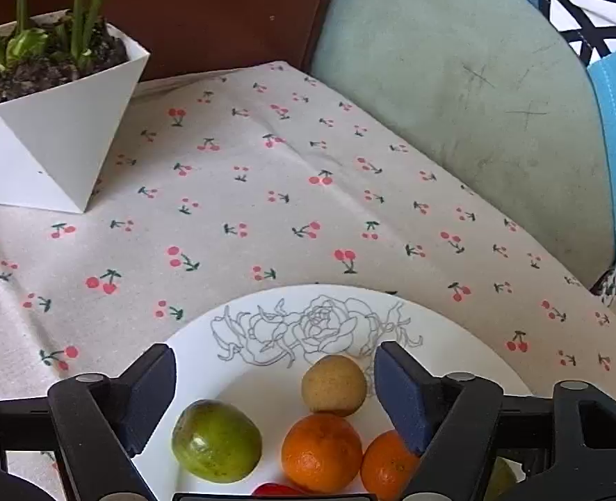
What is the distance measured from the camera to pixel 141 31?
1.022 ft

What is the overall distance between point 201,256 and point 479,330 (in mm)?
153

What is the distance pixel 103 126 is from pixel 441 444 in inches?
8.58

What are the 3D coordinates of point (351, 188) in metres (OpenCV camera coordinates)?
(0.027, -0.039, 0.324)

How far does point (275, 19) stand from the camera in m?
0.390

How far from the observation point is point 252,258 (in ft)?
0.882

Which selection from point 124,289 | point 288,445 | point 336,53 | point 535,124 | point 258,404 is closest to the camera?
point 288,445

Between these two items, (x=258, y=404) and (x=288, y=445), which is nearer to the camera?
(x=288, y=445)

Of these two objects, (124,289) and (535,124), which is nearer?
(124,289)

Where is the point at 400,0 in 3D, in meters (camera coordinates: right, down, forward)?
(0.077, -0.200, 0.380)

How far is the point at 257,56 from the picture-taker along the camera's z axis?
16.02 inches

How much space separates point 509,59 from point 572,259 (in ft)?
0.511

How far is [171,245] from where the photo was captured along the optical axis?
262 millimetres

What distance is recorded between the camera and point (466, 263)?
302mm

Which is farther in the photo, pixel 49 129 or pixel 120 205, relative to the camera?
pixel 120 205

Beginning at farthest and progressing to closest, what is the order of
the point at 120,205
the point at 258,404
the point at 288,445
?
the point at 120,205, the point at 258,404, the point at 288,445

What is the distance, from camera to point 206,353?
0.686ft

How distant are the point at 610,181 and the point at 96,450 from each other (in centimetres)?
35.0

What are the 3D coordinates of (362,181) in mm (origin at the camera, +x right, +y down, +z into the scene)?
(35, -44, 332)

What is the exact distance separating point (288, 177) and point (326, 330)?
12.0 centimetres

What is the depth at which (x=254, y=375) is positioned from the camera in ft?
0.701

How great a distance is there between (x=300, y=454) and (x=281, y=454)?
0.022 m

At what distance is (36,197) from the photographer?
24.4cm
